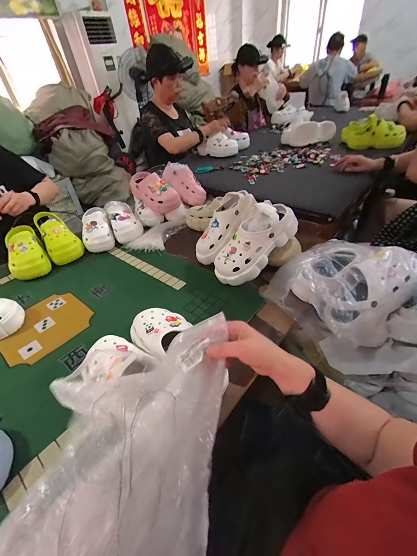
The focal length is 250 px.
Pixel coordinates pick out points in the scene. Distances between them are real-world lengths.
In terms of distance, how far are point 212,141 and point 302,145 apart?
21.82 inches

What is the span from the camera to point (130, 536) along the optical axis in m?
0.295

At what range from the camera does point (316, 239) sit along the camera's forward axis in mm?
988

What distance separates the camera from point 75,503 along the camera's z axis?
280 millimetres

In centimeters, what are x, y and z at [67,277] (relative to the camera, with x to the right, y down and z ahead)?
(-48.5, -0.1, 86.9)

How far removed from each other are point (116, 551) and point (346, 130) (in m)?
1.905

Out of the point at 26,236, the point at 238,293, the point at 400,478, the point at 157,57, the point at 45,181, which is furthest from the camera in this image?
the point at 157,57

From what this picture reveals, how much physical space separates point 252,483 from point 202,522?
153 mm

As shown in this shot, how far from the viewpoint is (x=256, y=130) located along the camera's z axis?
228.6cm

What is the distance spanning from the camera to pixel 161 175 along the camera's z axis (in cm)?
116.7

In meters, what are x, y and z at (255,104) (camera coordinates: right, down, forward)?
(0.439, -1.632, 2.368)

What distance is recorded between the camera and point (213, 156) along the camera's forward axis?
5.185 ft

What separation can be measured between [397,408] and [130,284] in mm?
797

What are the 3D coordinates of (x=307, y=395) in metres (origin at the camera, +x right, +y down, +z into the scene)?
(0.149, 0.178, 0.381)

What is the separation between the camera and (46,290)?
0.820 meters

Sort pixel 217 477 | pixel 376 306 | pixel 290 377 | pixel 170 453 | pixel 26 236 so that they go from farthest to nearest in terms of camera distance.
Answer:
pixel 26 236 → pixel 376 306 → pixel 217 477 → pixel 290 377 → pixel 170 453

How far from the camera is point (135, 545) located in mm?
299

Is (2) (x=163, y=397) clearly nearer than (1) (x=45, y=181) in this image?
Yes

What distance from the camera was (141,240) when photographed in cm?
99.0

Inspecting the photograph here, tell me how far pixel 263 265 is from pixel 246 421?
0.391 m

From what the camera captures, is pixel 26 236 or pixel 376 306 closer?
pixel 376 306

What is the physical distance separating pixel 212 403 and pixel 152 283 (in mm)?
495
